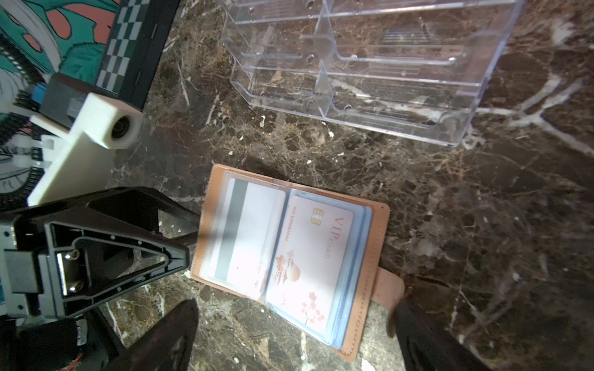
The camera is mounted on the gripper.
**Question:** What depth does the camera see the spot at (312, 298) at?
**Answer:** 157 millimetres.

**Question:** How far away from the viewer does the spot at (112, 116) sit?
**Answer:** 144 millimetres.

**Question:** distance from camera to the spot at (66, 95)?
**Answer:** 137 millimetres.

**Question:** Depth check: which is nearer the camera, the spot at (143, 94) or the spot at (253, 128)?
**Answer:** The spot at (253, 128).

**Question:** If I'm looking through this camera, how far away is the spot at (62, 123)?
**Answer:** 142 millimetres.

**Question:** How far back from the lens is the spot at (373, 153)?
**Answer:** 160 millimetres.

